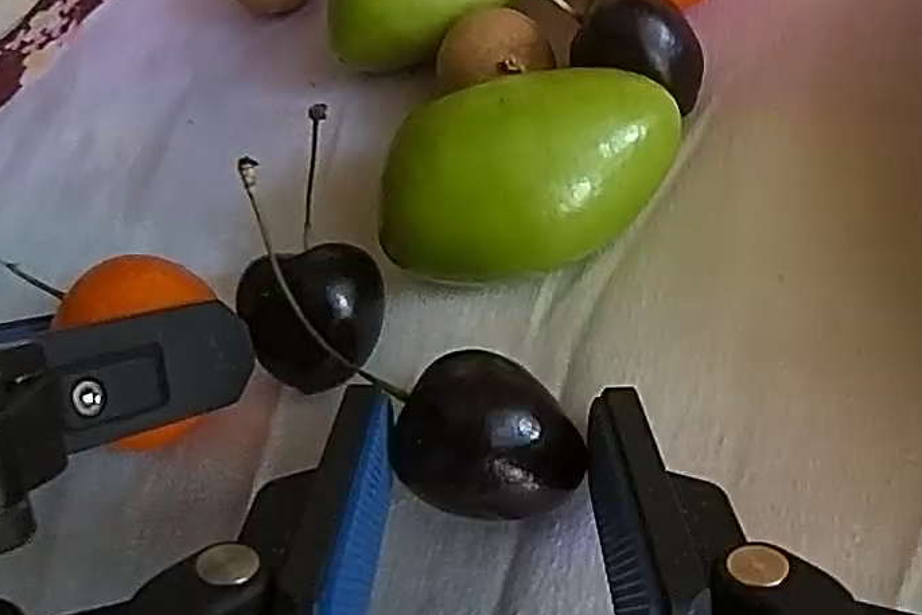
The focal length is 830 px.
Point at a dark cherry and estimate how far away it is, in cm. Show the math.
Location: (483, 442)
Edge pixels: (418, 380), (548, 509)
Size in the image = sqrt((548 - 418)^2 + (509 - 380)^2) = 183 px
True size: about 2.7 cm
Depth = focal length * true size / size in the image = 830 * 2.7 / 183 = 12.2 cm
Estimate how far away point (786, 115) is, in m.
0.155
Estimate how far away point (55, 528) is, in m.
0.151
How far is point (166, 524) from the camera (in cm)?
14.5
